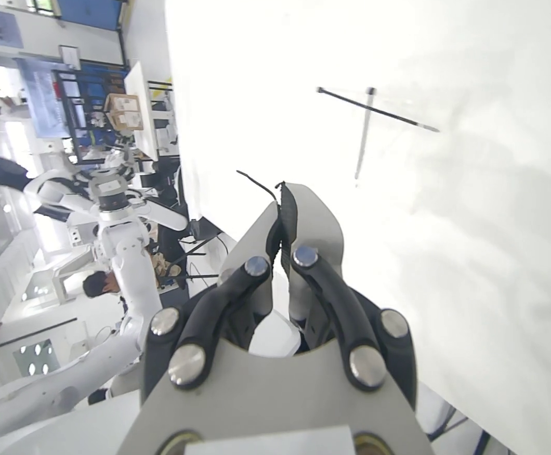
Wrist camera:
By my estimate, the surface at (43, 67) is 320 cm from the camera.
In this image, the depth of the surface at (56, 258) is roughly 434 cm.
The front-to-back separation from the surface at (293, 423) back to the surface at (351, 161) is 18 cm.
The vector from the surface at (293, 423) to the surface at (351, 161) has a length of 22 cm.
